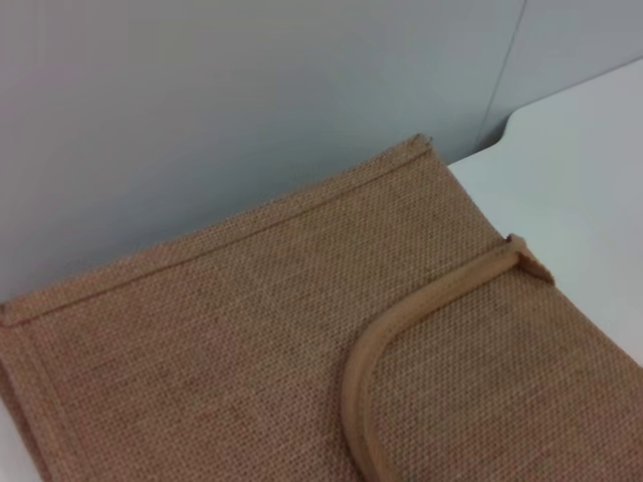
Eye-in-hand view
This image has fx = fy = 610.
The camera is separated from the point at (x=381, y=377) by 28 cm.
Taking depth into account, the point at (x=373, y=415) and the handle @ (x=379, y=335) are 4 cm apart.
The camera is separated from the handle @ (x=379, y=335) by 28 cm.
Measured in 3D, the distance from the point at (x=577, y=111) to the point at (x=153, y=60) is 36 cm.
Going straight from the point at (x=82, y=299) to the point at (x=381, y=377) covers 14 cm.
The estimated distance from the point at (x=25, y=121) to the point at (x=551, y=181) is 34 cm.
Along the optical axis, the point at (x=551, y=181) lies beyond the point at (x=25, y=121) by 17 cm.
